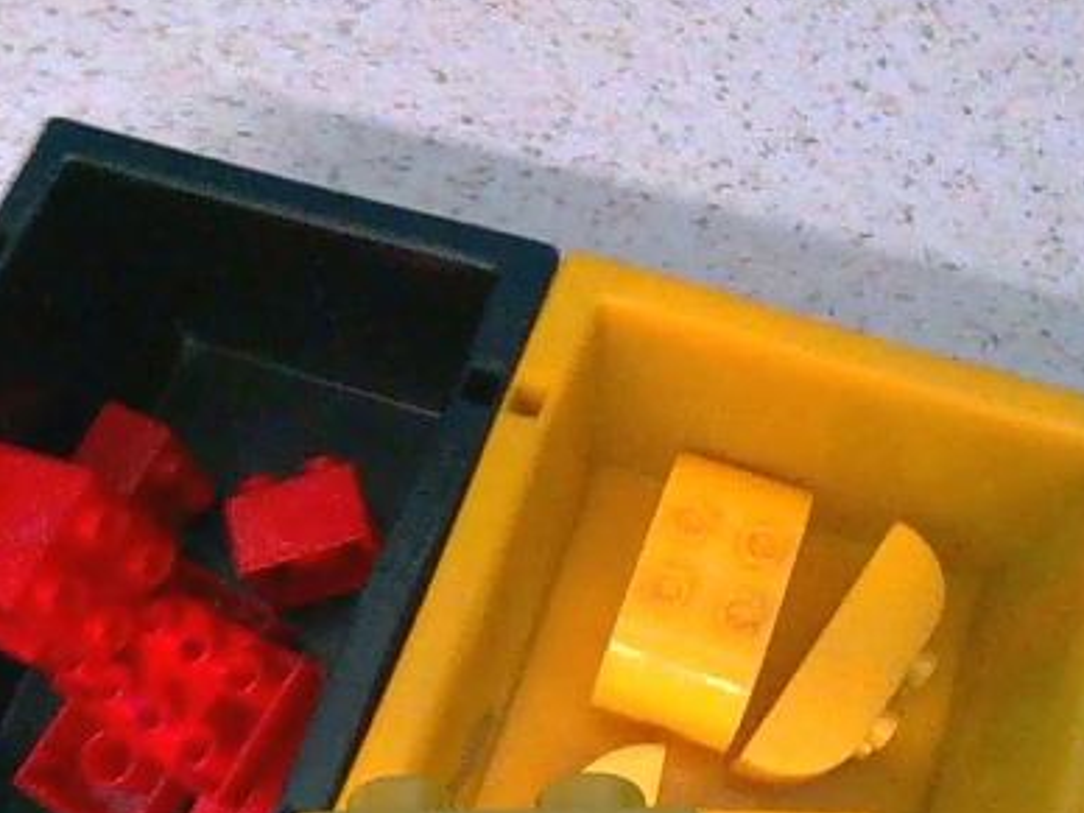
Query: Suppose I flip the picture like a mirror. Where does the yellow legos at pixel (719, 593) land relative to the red legos at pixel (135, 649): left or right?
Result: left
Query: Is the strip of image to the left of the red legos at pixel (135, 649) narrower than the strip to its right?
Result: yes
